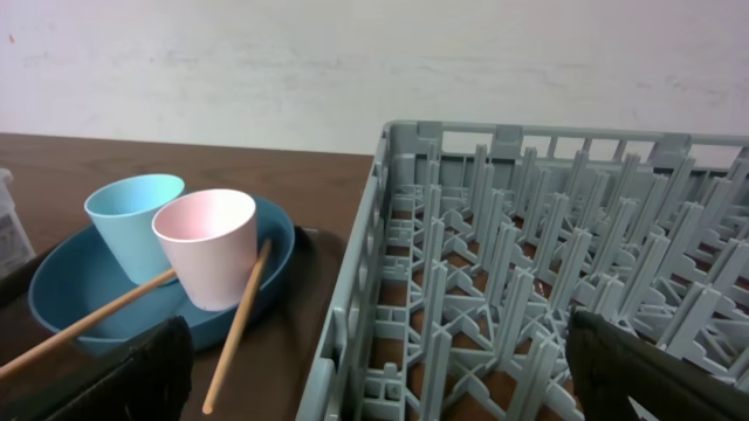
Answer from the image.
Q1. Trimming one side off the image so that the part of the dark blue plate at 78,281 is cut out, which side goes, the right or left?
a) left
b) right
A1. a

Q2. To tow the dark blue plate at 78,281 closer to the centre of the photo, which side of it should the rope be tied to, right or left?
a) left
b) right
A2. b

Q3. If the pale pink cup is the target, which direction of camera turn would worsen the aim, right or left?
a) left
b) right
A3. b

